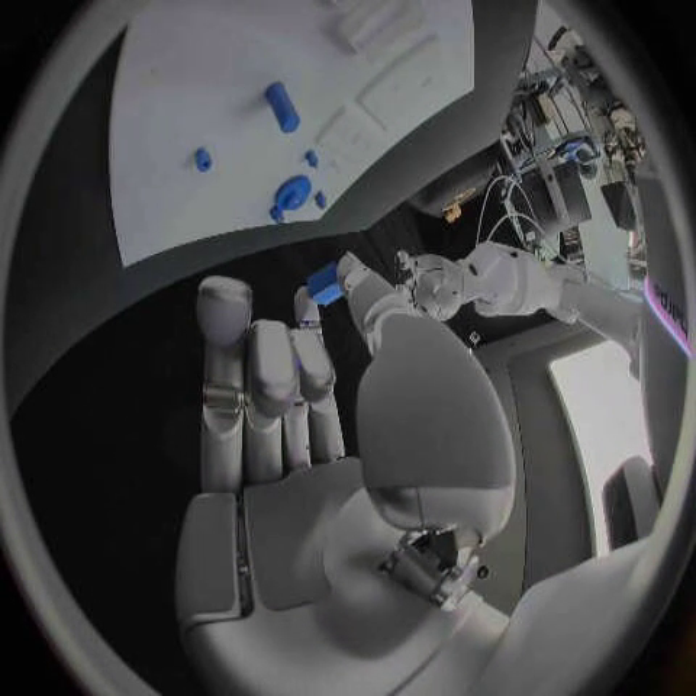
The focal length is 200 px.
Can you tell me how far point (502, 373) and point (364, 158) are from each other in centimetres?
226.4

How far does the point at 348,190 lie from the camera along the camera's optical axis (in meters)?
0.380

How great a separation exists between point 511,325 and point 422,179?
7.849 ft

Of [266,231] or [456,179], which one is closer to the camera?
[266,231]

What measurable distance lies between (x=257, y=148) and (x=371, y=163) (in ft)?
0.784

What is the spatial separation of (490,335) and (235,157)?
113.34 inches

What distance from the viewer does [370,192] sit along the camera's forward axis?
0.445m

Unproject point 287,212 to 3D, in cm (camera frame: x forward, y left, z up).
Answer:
(31.4, 10.0, 19.8)

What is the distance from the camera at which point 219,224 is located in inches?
8.83

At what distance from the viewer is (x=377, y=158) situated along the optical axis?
0.295 m

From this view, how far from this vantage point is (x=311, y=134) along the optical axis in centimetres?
17.6

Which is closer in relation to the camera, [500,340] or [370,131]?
[370,131]

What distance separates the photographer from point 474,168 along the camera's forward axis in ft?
3.010

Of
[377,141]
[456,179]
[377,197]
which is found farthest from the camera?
[456,179]

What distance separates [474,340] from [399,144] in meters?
2.592

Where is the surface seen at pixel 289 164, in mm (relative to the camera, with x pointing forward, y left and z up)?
(207, 70, 193)

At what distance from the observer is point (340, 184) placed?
328 millimetres

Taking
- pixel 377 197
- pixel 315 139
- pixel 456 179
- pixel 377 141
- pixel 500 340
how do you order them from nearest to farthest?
1. pixel 315 139
2. pixel 377 141
3. pixel 377 197
4. pixel 456 179
5. pixel 500 340

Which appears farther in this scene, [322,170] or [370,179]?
[370,179]

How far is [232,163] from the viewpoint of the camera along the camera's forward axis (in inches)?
5.84

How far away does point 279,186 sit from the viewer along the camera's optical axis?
237mm

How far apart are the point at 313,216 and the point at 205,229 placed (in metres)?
0.247

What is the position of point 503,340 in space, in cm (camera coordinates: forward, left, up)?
(200.6, -207.4, 8.0)
